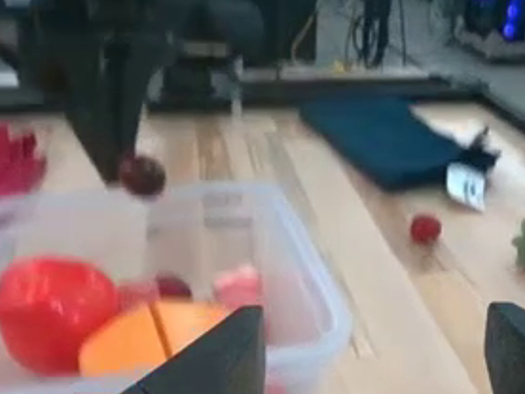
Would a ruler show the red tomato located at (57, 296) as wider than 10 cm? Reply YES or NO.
NO

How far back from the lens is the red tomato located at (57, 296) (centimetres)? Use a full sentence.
Measured from the camera, the red tomato located at (57, 296) is 29.2 cm away.

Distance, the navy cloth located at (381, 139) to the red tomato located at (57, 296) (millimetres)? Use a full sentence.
The red tomato located at (57, 296) lies at a distance from the navy cloth located at (381, 139) of about 387 mm.

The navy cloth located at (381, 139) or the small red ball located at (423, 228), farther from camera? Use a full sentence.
Between the navy cloth located at (381, 139) and the small red ball located at (423, 228), the more distant from the lens is the navy cloth.

